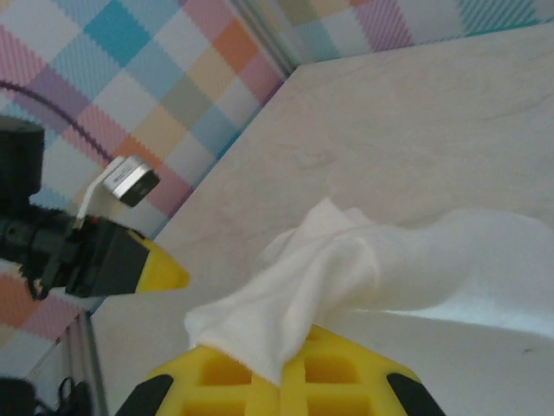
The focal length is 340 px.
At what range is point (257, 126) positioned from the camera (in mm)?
723

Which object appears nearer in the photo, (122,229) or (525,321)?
(525,321)

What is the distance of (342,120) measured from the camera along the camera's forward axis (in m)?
0.533

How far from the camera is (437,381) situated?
9.66 inches

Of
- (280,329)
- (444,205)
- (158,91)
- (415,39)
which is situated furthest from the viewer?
(158,91)

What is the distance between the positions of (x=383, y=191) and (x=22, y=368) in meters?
0.769

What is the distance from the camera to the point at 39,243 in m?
0.280

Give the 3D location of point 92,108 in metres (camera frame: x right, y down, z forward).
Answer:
(-0.341, -0.189, 0.637)

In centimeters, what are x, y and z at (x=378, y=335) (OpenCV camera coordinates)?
(9.1, 10.9, 29.3)

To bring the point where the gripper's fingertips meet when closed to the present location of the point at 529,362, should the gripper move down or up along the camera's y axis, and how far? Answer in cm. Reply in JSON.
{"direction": "down", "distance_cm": 6.5}

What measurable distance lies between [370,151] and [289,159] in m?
0.152

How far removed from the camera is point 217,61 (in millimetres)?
746

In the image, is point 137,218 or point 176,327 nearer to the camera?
point 176,327

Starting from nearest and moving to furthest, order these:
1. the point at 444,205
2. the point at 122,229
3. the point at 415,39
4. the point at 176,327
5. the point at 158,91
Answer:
1. the point at 122,229
2. the point at 444,205
3. the point at 176,327
4. the point at 415,39
5. the point at 158,91

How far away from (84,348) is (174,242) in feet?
0.804

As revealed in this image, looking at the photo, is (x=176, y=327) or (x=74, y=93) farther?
(x=74, y=93)

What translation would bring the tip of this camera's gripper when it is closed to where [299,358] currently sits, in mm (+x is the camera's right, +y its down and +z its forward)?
(4, -4, -23)

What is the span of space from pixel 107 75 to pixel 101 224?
1.578 feet

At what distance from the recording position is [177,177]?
75.6 cm

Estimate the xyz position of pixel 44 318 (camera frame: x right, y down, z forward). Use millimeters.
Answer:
(-458, 219, 676)

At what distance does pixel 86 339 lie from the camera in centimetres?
62.3

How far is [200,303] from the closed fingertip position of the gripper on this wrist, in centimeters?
40.7

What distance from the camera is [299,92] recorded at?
2.279ft

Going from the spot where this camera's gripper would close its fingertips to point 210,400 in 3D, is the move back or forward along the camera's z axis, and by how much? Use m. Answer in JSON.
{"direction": "back", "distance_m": 0.034}

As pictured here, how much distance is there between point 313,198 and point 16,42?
554 mm

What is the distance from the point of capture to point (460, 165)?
13.57 inches

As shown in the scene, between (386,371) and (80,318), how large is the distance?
783mm
